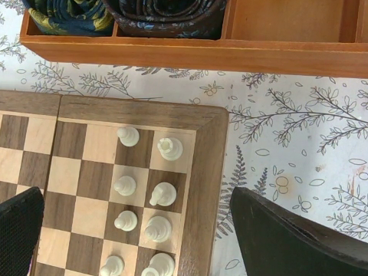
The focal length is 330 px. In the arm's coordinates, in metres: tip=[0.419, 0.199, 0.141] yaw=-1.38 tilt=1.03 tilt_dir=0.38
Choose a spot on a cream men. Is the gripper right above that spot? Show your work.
Cream men: pixel (158, 228)
Spot straight below the gripper: (182, 197)
Error right in the picture ~ -0.018 m
Error up in the picture ~ -0.023 m
Picture right, in the arm's axes = (cos(yaw), sin(yaw)) = (cos(-1.38), sin(-1.38)) = (0.190, -0.982)
Picture up, in the arm's axes = (-sin(yaw), cos(yaw)) = (0.982, 0.190)
Move = error right * picture right + error up * picture up = -0.018 * (0.190, -0.982) + (-0.023) * (0.982, 0.190) = (-0.026, 0.013) m
Target = tip + move = (0.419, 0.199) + (-0.026, 0.013) = (0.393, 0.212) m
Length of the move = sqrt((-0.026)**2 + 0.013**2) = 0.029 m
Lined up (within 0.02 m)? 0.029 >= 0.02, so no
